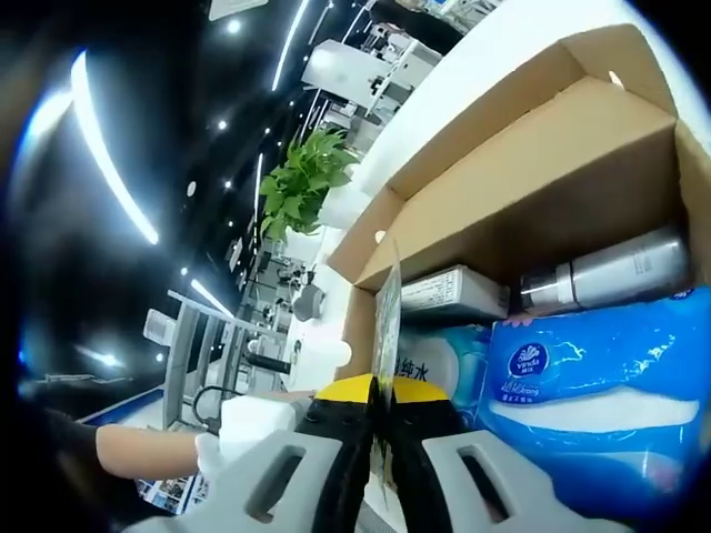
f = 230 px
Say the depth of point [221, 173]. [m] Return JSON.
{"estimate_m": 3.028}
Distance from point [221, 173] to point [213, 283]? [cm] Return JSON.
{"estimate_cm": 236.5}
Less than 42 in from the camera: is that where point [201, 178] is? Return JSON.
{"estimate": false}
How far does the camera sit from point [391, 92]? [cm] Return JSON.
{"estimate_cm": 351.1}
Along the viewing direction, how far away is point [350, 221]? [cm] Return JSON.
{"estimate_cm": 68.1}
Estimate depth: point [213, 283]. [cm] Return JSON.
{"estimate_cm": 415.4}
